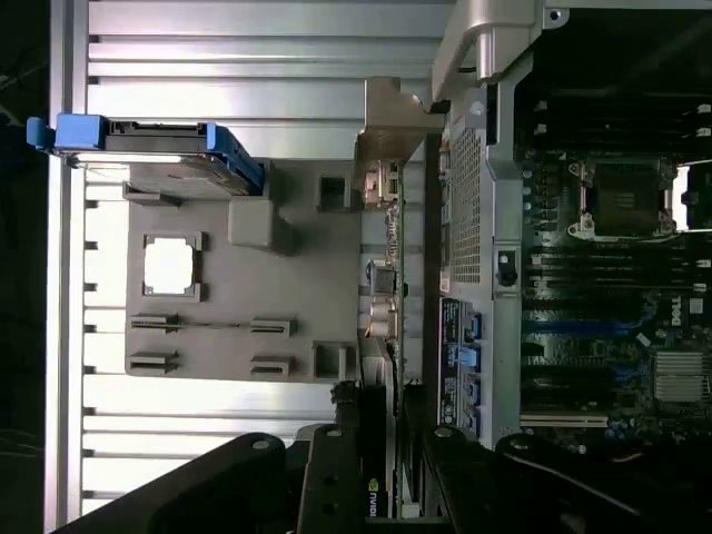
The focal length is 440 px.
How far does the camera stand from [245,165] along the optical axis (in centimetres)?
31.6

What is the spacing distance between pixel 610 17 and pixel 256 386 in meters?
0.390

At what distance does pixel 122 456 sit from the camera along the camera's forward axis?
0.419 metres

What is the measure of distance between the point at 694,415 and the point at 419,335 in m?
0.258

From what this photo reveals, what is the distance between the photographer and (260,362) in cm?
38.8

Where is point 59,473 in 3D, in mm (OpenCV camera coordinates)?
(-284, 193, 416)

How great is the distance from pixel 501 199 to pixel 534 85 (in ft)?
0.635

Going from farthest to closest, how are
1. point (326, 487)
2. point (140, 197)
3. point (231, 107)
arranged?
point (231, 107), point (140, 197), point (326, 487)

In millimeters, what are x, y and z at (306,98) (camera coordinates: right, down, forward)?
(-46, -166, 416)

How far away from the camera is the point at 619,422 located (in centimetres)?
39.2

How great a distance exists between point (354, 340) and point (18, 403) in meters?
1.400

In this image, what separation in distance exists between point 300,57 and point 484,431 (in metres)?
0.362

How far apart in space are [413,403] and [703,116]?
41.3 cm

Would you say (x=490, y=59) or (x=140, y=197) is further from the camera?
(x=140, y=197)

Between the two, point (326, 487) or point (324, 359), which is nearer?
point (326, 487)

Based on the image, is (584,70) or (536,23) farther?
(584,70)

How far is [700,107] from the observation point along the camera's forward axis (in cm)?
37.8

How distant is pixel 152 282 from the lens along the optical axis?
39.7cm

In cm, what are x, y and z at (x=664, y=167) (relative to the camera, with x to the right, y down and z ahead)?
(27.9, -9.5, 39.0)

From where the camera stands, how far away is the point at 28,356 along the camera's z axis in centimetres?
131.4

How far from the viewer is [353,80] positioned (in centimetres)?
41.5

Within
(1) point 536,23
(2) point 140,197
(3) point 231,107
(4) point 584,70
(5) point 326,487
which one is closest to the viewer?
(5) point 326,487

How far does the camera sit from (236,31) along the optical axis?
16.47 inches
